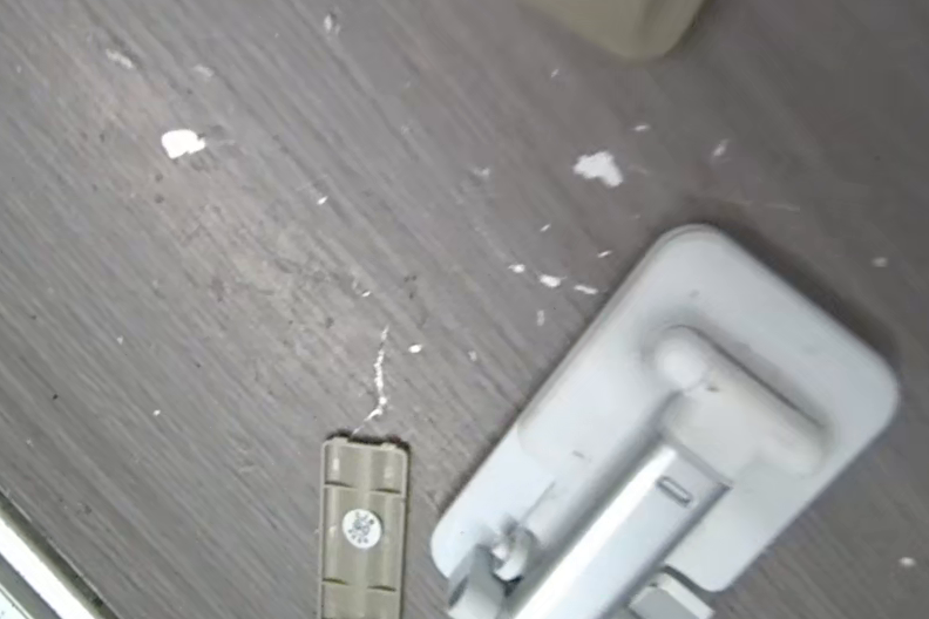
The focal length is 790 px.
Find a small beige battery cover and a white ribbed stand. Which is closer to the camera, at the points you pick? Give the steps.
Small beige battery cover: pixel (365, 529), depth ≈ 22.3 cm
White ribbed stand: pixel (672, 435), depth ≈ 17.9 cm
Depths: 17.9 < 22.3
Closer: white ribbed stand
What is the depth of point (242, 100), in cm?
20.0
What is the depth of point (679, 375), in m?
0.177
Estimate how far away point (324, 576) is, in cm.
22.9
